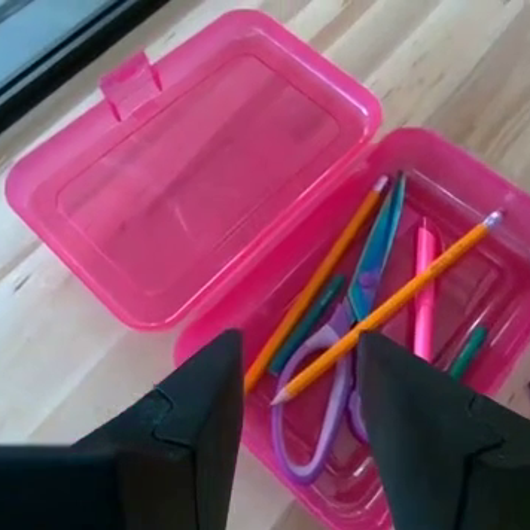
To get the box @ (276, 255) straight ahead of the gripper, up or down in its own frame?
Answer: Down
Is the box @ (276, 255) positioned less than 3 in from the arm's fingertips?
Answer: No
